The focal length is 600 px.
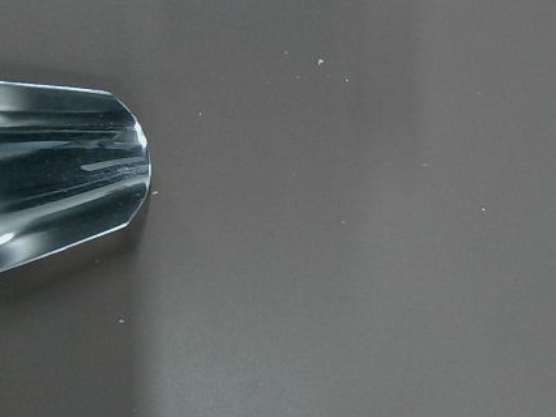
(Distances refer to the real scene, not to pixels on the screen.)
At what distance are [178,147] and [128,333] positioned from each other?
104 millimetres

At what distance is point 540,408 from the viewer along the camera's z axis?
346 mm

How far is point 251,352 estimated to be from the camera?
0.332m

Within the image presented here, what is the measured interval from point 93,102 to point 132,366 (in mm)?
143

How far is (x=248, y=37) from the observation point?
1.049ft

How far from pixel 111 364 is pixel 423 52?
0.238 metres

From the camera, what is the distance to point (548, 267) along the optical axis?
34.1cm

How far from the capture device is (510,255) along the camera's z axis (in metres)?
0.339

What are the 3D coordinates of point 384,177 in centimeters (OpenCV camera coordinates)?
(5.8, -1.7, 33.1)

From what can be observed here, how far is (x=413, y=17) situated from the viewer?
325 millimetres

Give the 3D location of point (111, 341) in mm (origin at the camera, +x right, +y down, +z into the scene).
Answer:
(-90, 72, 327)

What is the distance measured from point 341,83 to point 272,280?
11.3cm

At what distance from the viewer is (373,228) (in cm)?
33.2

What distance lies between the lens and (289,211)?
12.93 inches

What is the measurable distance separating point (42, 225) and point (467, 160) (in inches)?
8.94

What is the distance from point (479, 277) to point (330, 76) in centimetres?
13.7

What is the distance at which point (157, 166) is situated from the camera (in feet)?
1.055

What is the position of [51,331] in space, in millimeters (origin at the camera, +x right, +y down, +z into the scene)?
(-122, 66, 324)
